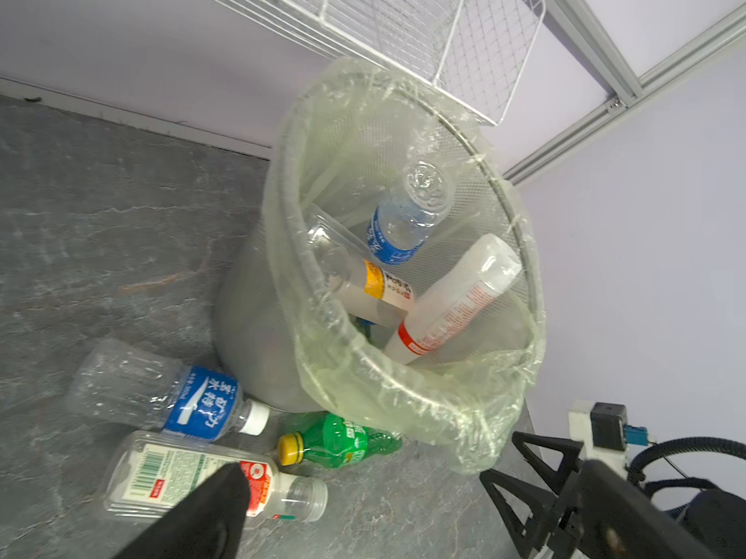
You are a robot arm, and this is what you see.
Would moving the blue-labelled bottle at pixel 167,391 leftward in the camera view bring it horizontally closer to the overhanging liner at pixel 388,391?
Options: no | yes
no
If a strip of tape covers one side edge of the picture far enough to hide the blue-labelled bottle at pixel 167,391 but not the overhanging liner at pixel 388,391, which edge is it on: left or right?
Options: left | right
left
